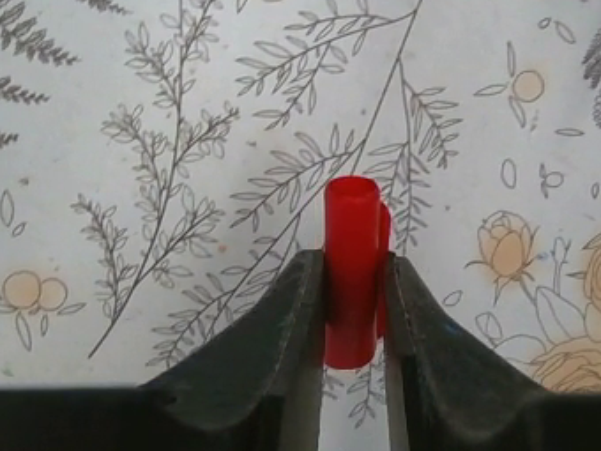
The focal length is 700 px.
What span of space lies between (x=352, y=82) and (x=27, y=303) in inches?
4.15

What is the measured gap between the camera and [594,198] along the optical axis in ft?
0.65

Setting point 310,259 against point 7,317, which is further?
point 7,317

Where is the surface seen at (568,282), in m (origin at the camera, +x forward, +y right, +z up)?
(0.201, 0.080, -0.017)

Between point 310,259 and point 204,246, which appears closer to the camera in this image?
point 310,259

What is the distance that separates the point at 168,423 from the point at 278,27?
0.523 ft

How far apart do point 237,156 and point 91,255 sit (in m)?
0.05

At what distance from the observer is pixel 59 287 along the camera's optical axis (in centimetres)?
19.2

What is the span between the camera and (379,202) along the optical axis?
0.13 m

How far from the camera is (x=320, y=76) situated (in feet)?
0.62

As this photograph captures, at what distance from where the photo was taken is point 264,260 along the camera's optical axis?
0.638 ft

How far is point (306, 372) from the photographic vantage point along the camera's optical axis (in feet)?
0.31

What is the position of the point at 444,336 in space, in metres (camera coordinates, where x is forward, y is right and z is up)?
(0.098, 0.020, -0.016)

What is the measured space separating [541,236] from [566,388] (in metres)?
0.05

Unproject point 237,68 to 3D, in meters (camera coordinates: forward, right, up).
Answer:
(0.186, -0.017, 0.042)

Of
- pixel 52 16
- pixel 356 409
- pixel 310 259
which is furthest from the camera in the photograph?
pixel 356 409

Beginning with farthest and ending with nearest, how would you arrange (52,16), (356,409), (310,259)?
1. (356,409)
2. (52,16)
3. (310,259)

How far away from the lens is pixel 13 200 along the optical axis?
18.8 centimetres

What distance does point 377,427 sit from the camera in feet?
0.67

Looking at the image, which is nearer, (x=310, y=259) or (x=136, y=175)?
(x=310, y=259)

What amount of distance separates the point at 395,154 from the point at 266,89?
0.131 feet

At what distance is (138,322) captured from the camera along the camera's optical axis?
195 mm

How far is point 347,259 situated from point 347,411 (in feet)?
0.27
